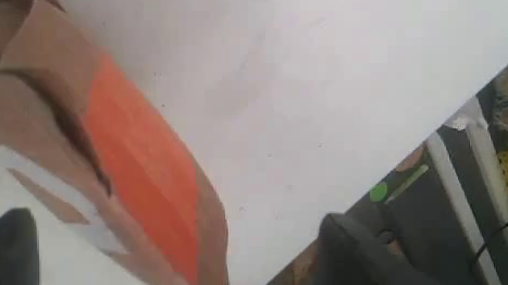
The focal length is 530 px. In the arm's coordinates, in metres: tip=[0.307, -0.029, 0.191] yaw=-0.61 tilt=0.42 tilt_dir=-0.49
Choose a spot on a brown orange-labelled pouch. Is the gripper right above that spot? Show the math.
Brown orange-labelled pouch: at (113, 155)
Going straight down, the gripper lands at: (135, 202)
Error right in the picture ~ -0.003 m
Error up in the picture ~ 0.010 m
Picture right, in the arm's axes = (cos(yaw), sin(yaw)) = (cos(-0.61), sin(-0.61)) = (0.820, -0.573)
Picture up, in the arm's axes = (-sin(yaw), cos(yaw)) = (0.573, 0.820)
Move = error right * picture right + error up * picture up = -0.003 * (0.820, -0.573) + 0.010 * (0.573, 0.820) = (0.003, 0.010) m
Goal = tip + move = (0.307, -0.029) + (0.003, 0.010) = (0.310, -0.019) m
Distance to move = sqrt(0.003**2 + 0.010**2) = 0.010 m
Lined up (within 0.02 m)? 0.010 < 0.02, so yes
